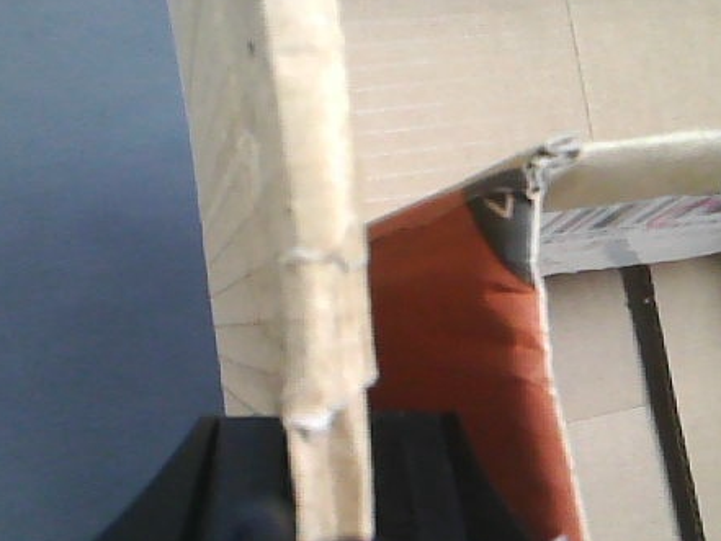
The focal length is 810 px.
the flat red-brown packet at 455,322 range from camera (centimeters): 14.9
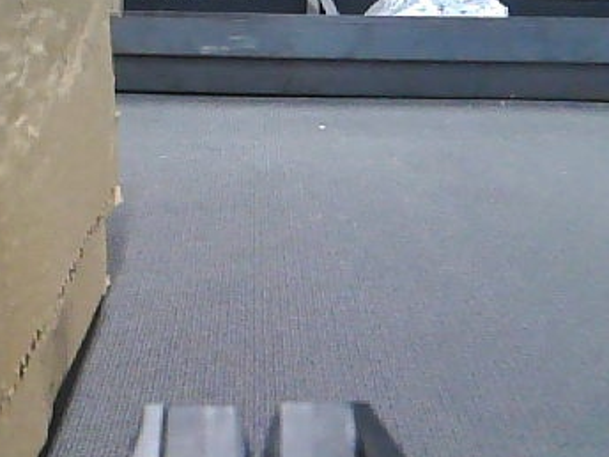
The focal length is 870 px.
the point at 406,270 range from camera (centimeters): 53.5
